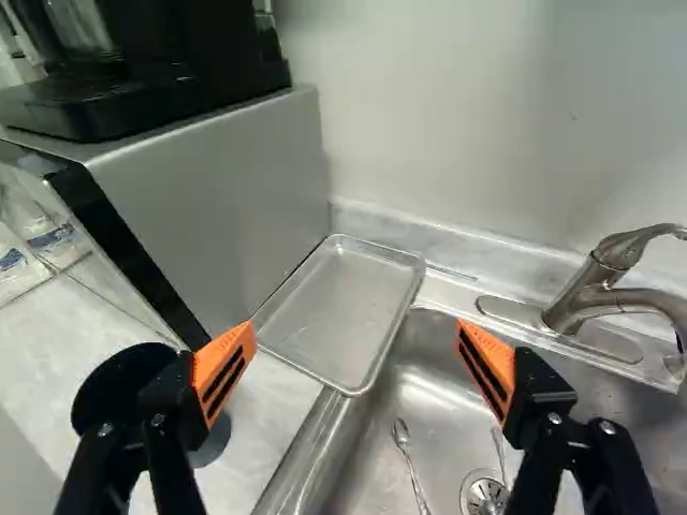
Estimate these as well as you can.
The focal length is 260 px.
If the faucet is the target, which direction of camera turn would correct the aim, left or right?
right
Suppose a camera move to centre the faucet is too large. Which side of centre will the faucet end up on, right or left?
left
